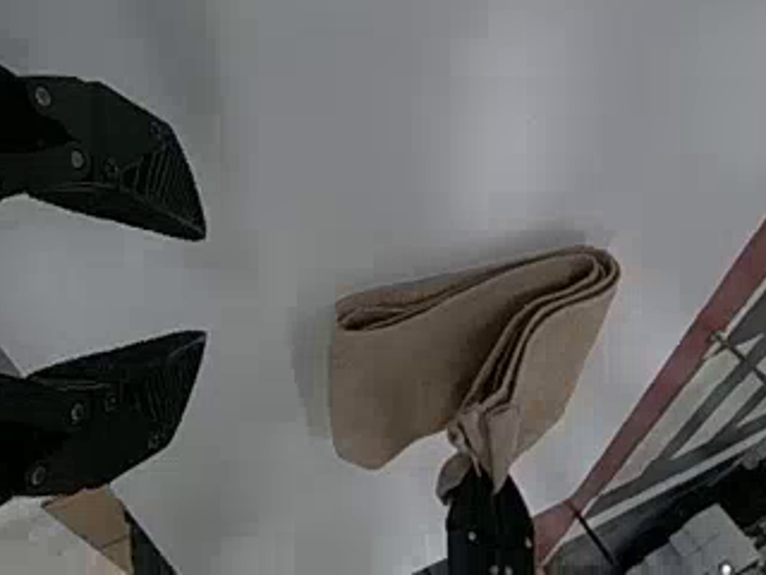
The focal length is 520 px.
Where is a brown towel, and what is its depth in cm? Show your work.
Location: (458, 353)
Edge pixels: (459, 274), (502, 480)
Apparent size = √((502 − 459)² + (480 − 274)²) = 210 px
Real size ≈ 14.3 cm
Depth = focal length × real size / apparent size = 520 × 14.3 / 210 = 35.4 cm
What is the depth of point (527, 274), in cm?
35.8
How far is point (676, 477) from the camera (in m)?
6.081
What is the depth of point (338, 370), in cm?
33.5
